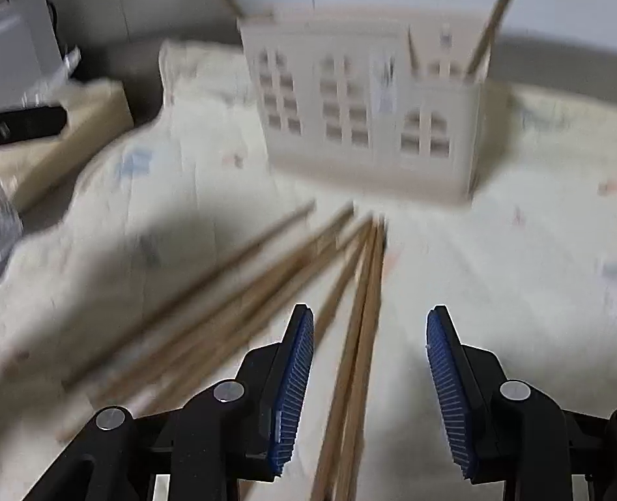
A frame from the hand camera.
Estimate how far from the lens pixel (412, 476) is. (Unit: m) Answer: 0.167m from the camera.
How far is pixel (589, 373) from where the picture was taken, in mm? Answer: 179mm from the camera.
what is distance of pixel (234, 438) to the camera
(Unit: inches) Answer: Estimated at 2.8in.
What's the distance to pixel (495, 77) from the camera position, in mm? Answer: Estimated at 314mm.
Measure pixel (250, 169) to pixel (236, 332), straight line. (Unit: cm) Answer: I'd say 18.7cm.
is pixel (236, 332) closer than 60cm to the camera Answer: yes
